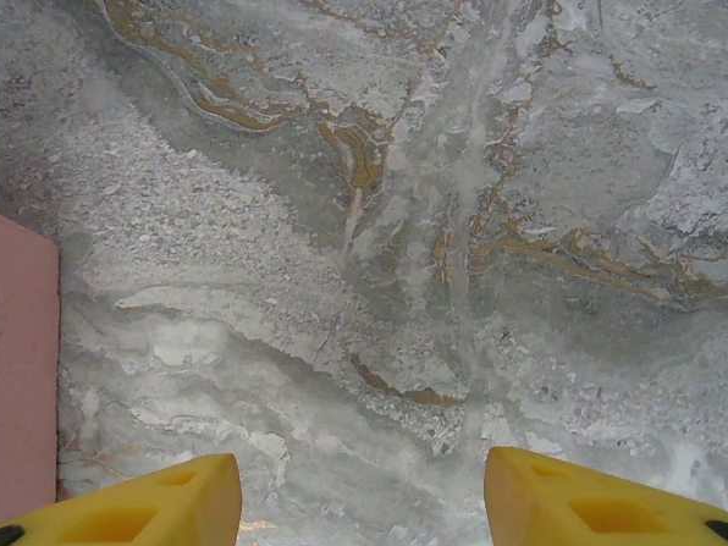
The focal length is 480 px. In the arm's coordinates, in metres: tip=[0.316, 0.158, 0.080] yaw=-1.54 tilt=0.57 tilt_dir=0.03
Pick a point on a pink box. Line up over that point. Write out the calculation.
Pink box: pixel (9, 367)
Going straight down, the gripper lands at: (363, 426)
Gap right in the image ≈ -0.098 m
Gap up in the image ≈ 0.022 m
Image right, in the arm's axes = (cos(yaw), sin(yaw)) = (cos(-1.54), sin(-1.54)) = (0.031, -1.000)
Image up, in the arm's axes = (-sin(yaw), cos(yaw)) = (1.000, 0.031)
Move = gap right × image right + gap up × image up = -0.098 × (0.031, -1.000) + 0.022 × (1.000, 0.031) = (0.019, 0.099) m
Target = tip + move = (0.316, 0.158) + (0.019, 0.099) = (0.335, 0.257) m
Distance to move = √(0.019² + 0.099²) = 0.101 m
Lined up already (within 0.02 m)? 0.101 ≥ 0.02, so no
